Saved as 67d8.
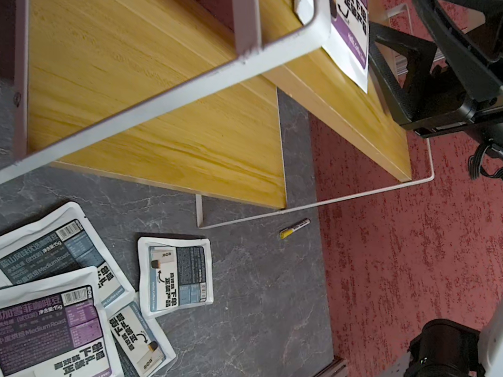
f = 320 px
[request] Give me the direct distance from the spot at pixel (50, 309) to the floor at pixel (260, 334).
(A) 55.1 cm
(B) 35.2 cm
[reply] B
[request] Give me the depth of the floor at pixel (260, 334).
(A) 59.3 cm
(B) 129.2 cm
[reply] A
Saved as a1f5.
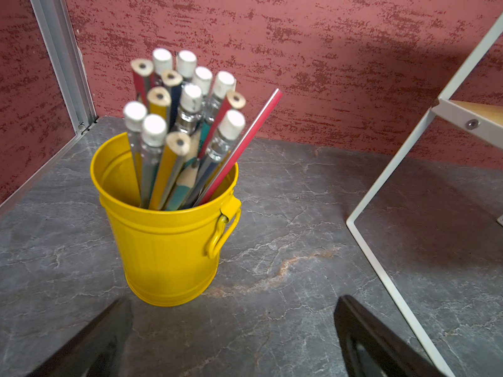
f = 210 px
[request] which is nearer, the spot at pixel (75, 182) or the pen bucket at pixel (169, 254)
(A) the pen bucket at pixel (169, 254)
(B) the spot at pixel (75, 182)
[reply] A
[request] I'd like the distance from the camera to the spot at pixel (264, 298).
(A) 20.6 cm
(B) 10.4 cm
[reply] A
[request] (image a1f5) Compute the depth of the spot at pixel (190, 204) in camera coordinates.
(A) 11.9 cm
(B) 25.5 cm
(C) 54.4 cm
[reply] A
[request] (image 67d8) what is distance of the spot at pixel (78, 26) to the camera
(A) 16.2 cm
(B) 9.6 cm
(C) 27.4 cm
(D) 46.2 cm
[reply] C
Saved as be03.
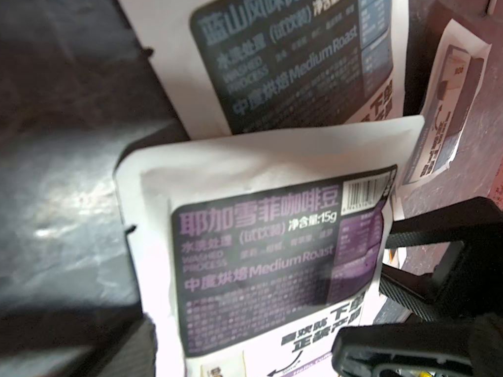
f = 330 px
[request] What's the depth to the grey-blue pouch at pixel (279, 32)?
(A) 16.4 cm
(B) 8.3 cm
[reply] B
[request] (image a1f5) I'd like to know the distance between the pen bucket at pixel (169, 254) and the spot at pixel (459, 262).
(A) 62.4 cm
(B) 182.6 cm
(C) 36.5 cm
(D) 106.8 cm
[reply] C
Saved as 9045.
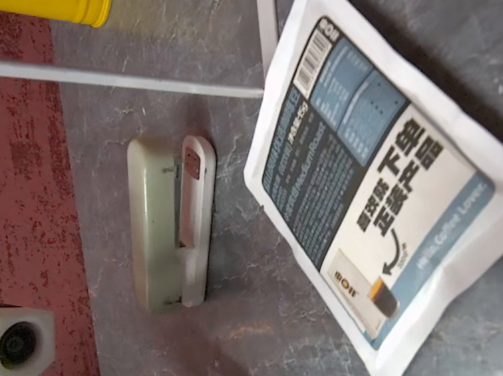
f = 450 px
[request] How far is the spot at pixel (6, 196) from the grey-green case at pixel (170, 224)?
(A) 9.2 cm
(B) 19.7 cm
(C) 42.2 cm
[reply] C
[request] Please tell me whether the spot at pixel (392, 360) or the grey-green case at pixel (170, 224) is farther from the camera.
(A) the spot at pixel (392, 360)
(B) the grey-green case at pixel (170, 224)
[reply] B
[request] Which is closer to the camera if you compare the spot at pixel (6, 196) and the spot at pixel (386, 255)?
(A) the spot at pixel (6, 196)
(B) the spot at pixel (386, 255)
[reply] B
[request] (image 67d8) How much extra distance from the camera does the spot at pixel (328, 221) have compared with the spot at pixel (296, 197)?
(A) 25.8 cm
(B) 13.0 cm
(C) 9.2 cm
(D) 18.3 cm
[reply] B
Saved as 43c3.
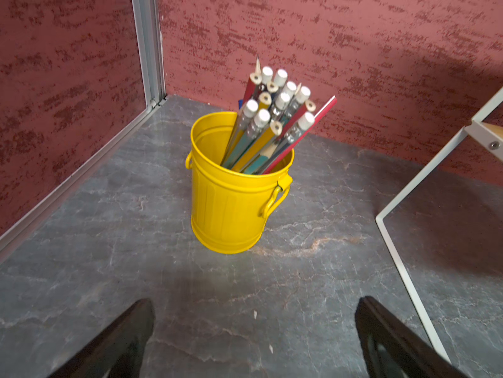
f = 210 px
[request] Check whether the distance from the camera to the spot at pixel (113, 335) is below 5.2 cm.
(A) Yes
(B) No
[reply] B
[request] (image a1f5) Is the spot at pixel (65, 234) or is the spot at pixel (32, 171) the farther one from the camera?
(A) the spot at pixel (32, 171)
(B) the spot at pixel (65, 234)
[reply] A
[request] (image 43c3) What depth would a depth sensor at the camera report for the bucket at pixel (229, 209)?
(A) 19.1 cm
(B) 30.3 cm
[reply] A
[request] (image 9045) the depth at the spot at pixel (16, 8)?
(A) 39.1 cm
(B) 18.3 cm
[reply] A
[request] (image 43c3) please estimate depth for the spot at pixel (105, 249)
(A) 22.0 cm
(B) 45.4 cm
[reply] A
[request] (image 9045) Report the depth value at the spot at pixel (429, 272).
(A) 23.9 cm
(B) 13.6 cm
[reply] B
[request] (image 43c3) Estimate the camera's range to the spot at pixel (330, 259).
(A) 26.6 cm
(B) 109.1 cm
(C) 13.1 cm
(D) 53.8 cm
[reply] A
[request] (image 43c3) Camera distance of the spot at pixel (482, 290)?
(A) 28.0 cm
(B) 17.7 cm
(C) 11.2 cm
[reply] A
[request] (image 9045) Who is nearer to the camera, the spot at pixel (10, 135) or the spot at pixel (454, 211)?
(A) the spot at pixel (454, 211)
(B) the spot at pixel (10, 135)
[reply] A
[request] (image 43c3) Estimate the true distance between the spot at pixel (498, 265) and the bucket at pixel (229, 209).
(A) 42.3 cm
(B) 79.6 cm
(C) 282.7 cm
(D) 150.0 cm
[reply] A
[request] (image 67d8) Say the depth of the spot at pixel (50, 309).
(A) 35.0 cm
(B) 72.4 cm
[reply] A
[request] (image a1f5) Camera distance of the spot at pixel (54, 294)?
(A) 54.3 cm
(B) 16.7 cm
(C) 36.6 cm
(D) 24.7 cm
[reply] B
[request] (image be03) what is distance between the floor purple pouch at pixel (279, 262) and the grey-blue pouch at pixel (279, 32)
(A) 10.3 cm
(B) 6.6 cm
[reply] B
